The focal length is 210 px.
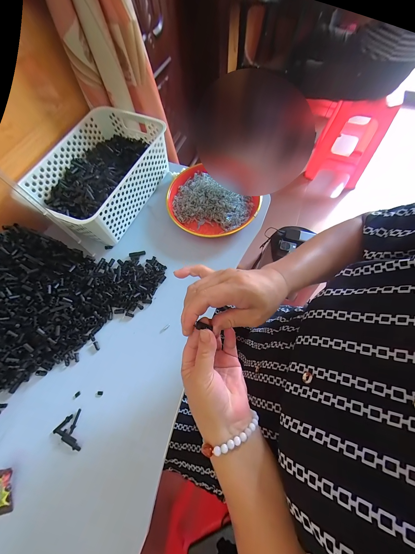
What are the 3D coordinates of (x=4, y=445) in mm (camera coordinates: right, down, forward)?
(-322, 267, 328)

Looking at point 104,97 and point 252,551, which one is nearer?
point 252,551

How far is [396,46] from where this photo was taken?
616 mm

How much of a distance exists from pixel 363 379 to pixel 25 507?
475 mm

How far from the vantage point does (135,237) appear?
487 millimetres

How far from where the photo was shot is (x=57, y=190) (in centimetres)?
47.2

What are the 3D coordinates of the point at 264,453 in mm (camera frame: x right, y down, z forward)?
(63, 195, 228)

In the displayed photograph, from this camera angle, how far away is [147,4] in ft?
2.758

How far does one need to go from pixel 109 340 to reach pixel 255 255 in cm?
110.4

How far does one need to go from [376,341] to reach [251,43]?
2717mm

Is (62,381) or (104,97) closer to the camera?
(62,381)

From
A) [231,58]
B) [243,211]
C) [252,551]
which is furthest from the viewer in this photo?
[231,58]

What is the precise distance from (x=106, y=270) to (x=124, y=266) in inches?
1.52

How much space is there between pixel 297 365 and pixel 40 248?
48.8cm

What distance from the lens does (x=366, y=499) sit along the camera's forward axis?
5.64 inches

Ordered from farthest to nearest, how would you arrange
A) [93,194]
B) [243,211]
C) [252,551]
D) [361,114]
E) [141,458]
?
[361,114] > [243,211] > [93,194] > [141,458] > [252,551]

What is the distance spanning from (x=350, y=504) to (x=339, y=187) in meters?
1.750

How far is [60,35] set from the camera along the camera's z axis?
406mm

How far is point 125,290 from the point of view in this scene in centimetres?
42.0

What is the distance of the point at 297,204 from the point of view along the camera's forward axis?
1.434 m

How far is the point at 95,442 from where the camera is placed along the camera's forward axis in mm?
330

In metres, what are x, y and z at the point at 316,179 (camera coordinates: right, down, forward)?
(0.759, -0.683, 1.443)

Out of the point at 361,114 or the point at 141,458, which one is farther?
the point at 361,114
